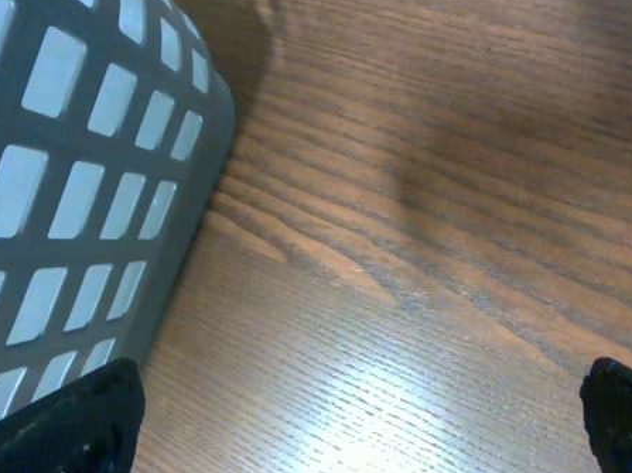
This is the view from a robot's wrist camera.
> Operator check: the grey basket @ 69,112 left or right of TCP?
Left, judging by the image.
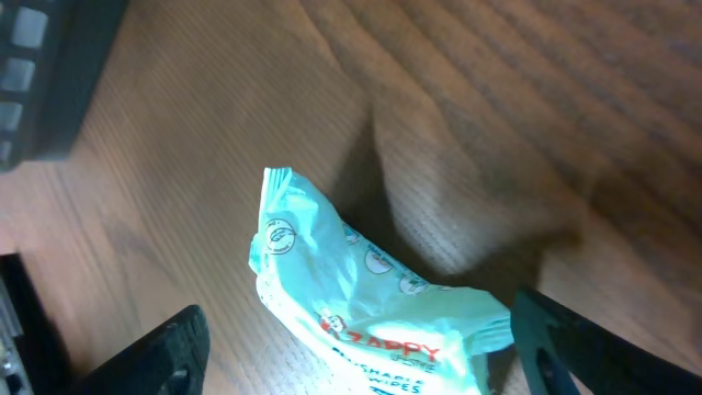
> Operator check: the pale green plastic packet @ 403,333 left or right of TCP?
Right, judging by the image.
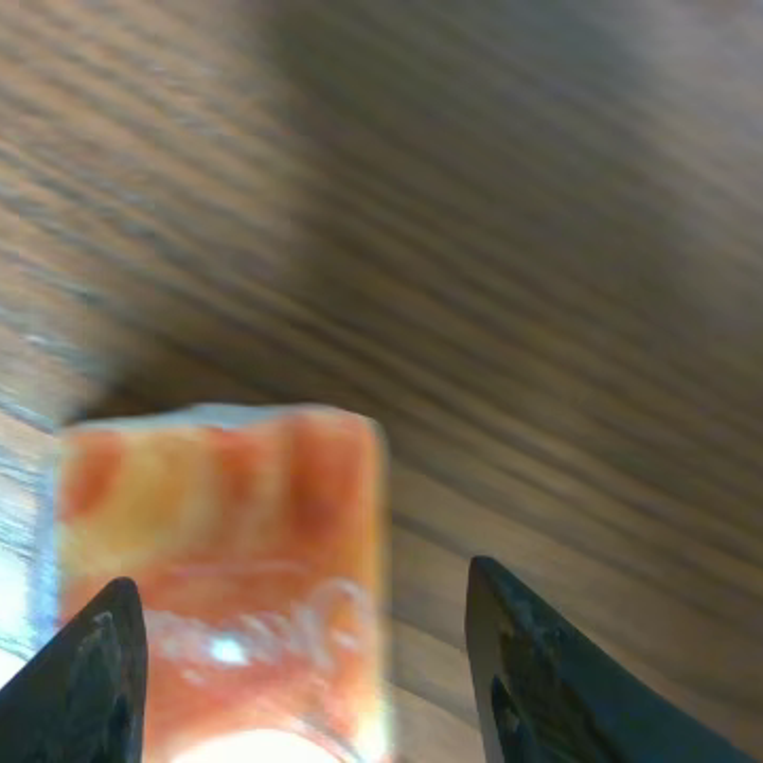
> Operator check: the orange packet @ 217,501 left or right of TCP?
Left, judging by the image.
